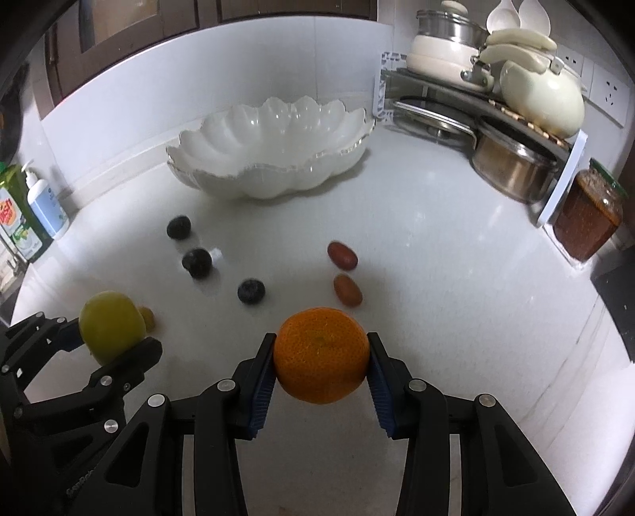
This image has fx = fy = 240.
required jaw opening for the orange at (320, 348) (inches): 1.6
the orange at (320, 348) vs the white scalloped bowl farther: white scalloped bowl
